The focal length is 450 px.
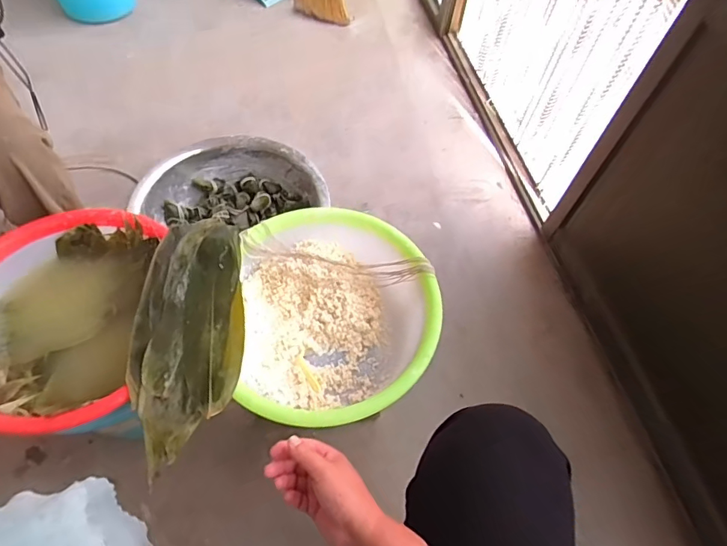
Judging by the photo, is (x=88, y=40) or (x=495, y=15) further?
(x=88, y=40)

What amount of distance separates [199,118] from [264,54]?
0.32 metres

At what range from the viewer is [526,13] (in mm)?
1121

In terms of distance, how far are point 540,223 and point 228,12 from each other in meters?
1.29

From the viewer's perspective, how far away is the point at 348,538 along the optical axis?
0.45 meters

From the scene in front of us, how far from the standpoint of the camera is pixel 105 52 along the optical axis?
4.802ft

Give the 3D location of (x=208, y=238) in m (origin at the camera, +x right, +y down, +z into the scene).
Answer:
(-0.255, -0.057, 0.746)

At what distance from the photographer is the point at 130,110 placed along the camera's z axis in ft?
4.46

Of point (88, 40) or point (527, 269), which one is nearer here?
point (527, 269)

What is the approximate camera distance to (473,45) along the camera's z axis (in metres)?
1.35

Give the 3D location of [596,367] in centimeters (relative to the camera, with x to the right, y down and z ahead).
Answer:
(46.9, 19.1, 91.0)

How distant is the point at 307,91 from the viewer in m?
1.39

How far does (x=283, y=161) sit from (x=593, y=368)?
33.14 inches

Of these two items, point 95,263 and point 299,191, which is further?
point 299,191

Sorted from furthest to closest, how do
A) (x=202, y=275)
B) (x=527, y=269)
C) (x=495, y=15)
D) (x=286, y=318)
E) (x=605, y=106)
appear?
(x=495, y=15) > (x=527, y=269) > (x=605, y=106) > (x=286, y=318) > (x=202, y=275)

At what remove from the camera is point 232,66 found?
4.803 ft

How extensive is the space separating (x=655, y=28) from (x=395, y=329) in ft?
2.17

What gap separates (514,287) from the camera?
3.502 feet

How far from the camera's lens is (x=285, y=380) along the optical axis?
713 mm

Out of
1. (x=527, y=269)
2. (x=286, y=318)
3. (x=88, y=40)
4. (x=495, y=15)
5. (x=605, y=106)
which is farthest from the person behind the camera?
(x=88, y=40)

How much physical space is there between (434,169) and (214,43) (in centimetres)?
88.0

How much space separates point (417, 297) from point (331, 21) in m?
1.21

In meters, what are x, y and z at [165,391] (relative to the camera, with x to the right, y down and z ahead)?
(-0.267, 0.159, 0.610)
